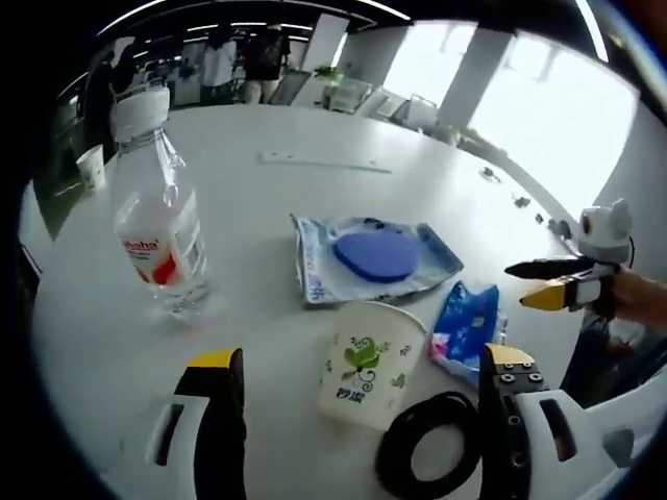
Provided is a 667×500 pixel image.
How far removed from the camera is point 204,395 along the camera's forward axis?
0.06 m

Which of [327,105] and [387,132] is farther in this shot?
[327,105]

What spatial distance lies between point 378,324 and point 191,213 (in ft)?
0.46

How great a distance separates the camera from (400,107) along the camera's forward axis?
6.952 feet

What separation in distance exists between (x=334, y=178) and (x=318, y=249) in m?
0.20

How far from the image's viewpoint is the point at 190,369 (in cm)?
6.9

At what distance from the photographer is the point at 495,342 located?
0.756ft

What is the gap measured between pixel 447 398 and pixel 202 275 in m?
0.23

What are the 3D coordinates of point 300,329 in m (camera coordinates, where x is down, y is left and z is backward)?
(0.065, 0.048, -0.185)

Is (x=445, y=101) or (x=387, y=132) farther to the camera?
(x=445, y=101)

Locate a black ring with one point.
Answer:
[433,458]

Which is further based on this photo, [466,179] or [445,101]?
[445,101]

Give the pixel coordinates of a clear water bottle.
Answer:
[156,225]

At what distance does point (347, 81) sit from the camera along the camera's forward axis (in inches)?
92.74

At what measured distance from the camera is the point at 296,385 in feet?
0.49

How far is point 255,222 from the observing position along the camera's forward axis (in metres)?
0.26

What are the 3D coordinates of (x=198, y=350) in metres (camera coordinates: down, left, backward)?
(0.078, 0.131, -0.138)

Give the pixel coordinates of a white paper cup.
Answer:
[371, 366]

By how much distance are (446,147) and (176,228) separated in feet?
4.26

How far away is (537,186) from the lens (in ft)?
5.20

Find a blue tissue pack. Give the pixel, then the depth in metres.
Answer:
(464, 324), 0.230 metres

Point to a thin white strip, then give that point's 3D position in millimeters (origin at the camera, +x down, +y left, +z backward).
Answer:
[323, 161], at (-196, 65, -425)
